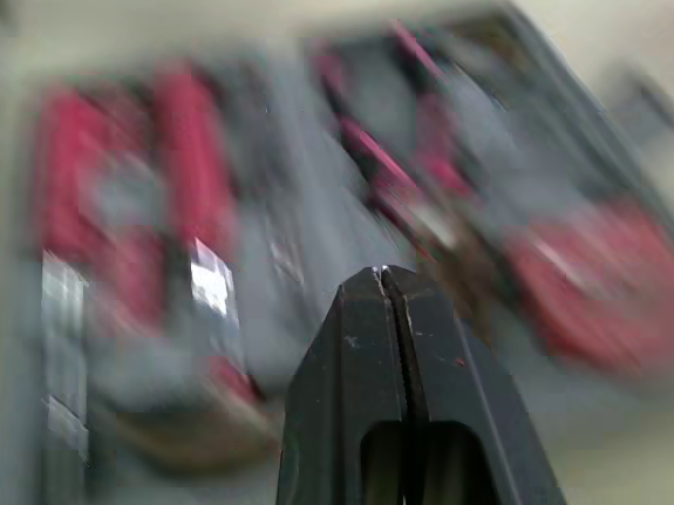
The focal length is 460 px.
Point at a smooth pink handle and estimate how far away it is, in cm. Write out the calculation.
Position in the image: (196, 166)
Endpoints: (166, 171), (227, 161)
Apparent size = √((227 − 166)² + (171 − 161)²) = 62 px
Physical size ≈ 2.5 cm
Distance = focal length × physical size / apparent size = 460 × 2.5 / 62 = 18.5 cm
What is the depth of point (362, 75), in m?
0.22
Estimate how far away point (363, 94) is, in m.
0.21
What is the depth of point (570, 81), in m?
0.20
